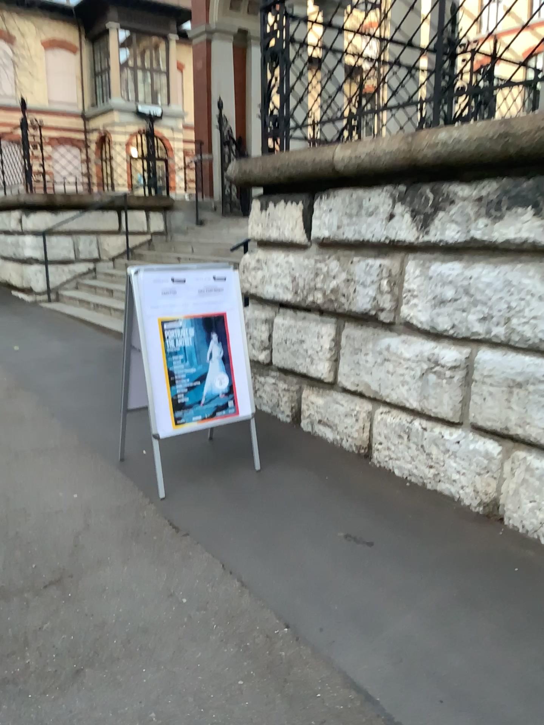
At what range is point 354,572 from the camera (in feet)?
8.24

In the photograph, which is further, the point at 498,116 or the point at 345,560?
the point at 498,116

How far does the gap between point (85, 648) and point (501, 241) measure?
2.42 meters

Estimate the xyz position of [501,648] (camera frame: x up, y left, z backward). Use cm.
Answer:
(-102, -80, -209)

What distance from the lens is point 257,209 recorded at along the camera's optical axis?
450cm

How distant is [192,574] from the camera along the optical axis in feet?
8.11

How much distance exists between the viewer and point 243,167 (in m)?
4.16

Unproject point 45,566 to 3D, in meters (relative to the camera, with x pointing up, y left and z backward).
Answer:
(-0.89, 0.94, -2.52)

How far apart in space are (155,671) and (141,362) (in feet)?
5.19

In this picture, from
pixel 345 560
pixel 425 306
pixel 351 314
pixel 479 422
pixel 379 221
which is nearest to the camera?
pixel 345 560

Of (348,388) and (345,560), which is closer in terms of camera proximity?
(345,560)

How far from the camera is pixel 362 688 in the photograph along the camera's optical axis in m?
1.88

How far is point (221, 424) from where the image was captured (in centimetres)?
358

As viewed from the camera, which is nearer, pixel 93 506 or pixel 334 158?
pixel 93 506

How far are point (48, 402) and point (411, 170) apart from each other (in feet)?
9.76

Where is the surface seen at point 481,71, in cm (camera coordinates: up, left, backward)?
(137, -102, -291)

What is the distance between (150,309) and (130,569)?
129 centimetres

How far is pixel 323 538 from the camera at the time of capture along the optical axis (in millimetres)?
2766

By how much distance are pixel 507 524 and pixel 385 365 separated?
1.06 meters

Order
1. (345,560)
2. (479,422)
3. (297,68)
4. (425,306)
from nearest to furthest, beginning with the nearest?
(345,560)
(479,422)
(425,306)
(297,68)

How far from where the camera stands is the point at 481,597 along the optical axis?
2361 millimetres

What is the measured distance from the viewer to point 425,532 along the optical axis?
284cm

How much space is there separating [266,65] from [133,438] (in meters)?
2.70
